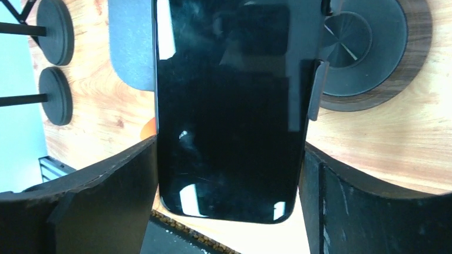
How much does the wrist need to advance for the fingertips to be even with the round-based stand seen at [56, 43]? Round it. 10 in
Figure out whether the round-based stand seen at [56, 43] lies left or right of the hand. left
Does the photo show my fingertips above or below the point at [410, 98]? below
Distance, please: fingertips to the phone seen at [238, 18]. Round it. 3 in
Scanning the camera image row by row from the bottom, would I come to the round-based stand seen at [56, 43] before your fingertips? no
